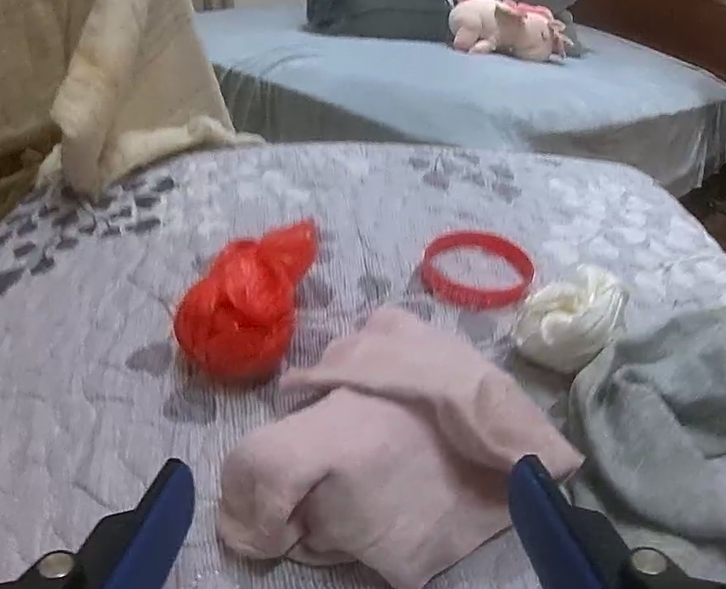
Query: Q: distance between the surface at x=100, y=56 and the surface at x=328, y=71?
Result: 60 cm
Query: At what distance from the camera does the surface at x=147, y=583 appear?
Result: 7 cm
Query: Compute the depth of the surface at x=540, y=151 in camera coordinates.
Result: 69 cm
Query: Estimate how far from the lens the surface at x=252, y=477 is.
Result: 14 cm
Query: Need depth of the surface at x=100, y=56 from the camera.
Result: 29 cm
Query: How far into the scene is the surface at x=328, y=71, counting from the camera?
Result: 84 cm
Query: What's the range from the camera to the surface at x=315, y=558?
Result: 14 cm
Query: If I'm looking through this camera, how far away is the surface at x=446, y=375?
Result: 16 cm
